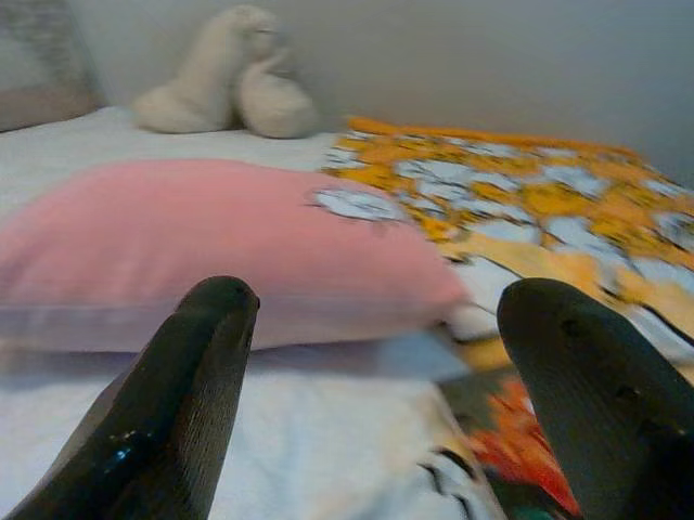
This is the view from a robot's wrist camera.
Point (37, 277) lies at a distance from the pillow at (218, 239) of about 123 millimetres.
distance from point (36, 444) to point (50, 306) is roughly 91 millimetres
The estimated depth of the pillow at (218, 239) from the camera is 323 millimetres.
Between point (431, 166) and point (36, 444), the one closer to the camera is point (36, 444).
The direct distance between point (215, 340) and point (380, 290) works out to 255 millimetres.
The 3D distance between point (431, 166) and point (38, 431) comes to 789 millimetres.
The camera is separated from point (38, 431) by 303 millimetres.
